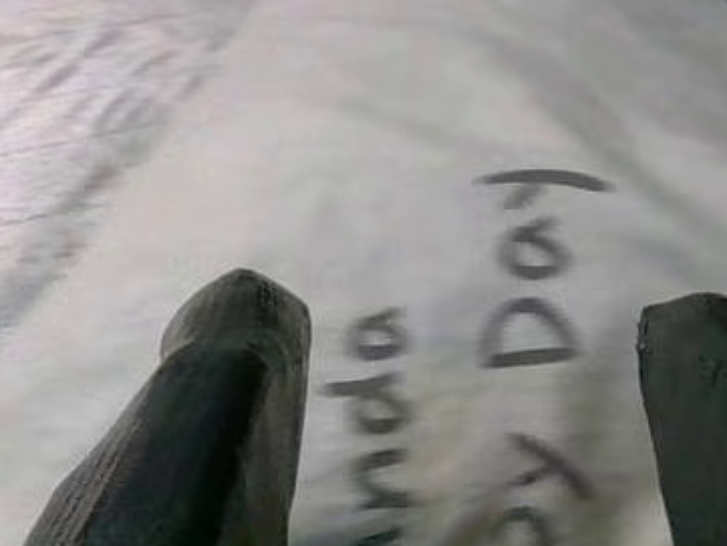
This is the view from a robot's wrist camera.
For my depth test, please say which of pixel [260, 119] and pixel [59, 11] is the farther object. Answer: pixel [59, 11]
For my depth test, please say which of pixel [335, 65] and pixel [43, 131] is the farther object. Answer: pixel [43, 131]
For my depth test, please say which of pixel [333, 29] and pixel [391, 351] is the farther object. Answer: pixel [333, 29]
